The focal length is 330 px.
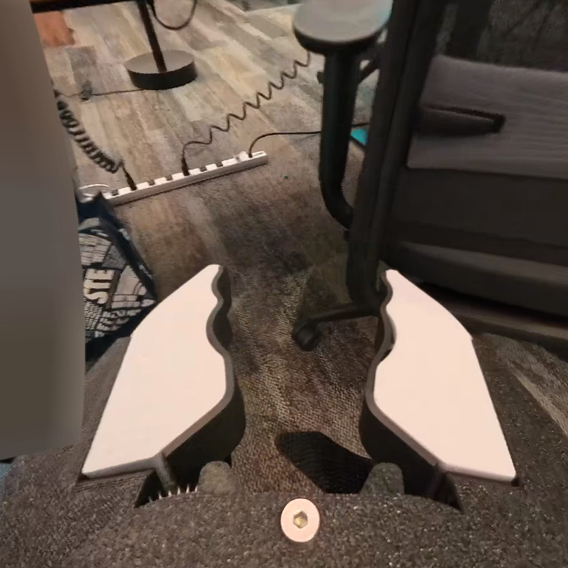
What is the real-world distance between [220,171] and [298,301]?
670 mm

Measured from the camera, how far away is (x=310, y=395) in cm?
70.8

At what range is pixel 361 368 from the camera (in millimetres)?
740

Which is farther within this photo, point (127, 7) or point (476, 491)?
point (127, 7)

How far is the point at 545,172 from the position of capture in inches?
10.76

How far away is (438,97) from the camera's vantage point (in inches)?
10.25

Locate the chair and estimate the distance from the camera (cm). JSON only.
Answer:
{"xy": [546, 158], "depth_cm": 26.6}

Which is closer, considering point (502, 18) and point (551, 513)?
point (551, 513)

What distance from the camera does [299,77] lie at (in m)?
1.886

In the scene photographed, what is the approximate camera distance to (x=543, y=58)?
227 mm

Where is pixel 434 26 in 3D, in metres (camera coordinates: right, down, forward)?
(0.104, -0.175, 0.225)

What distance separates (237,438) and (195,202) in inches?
46.76

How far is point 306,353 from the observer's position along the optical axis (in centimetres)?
77.4

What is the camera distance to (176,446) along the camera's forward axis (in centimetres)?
6.3

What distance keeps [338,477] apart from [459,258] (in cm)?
47.9

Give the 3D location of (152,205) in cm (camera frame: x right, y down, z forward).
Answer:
(-45.6, -26.9, 118.6)

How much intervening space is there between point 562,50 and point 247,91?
183.1 cm

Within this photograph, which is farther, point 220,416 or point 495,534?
point 220,416
